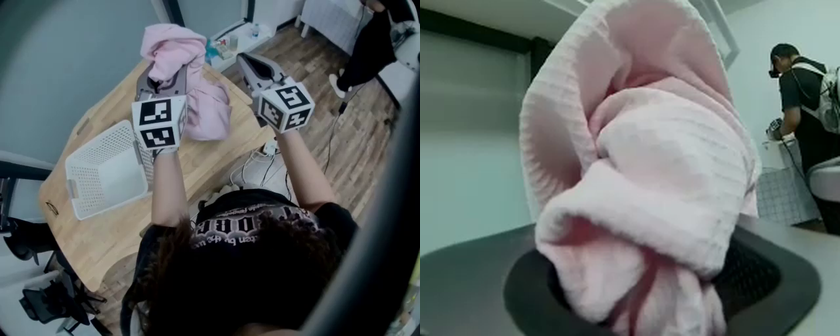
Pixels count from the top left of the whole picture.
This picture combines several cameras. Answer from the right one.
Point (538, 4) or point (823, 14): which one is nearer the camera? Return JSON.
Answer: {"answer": "point (538, 4)"}
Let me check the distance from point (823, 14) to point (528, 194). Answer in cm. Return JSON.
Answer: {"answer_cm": 300.1}
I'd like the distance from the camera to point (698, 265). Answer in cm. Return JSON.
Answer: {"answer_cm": 7.2}
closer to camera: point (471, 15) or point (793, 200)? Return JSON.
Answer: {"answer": "point (471, 15)"}
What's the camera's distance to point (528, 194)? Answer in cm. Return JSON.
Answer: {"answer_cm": 95.6}
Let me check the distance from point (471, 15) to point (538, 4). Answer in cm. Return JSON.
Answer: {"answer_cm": 28.4}
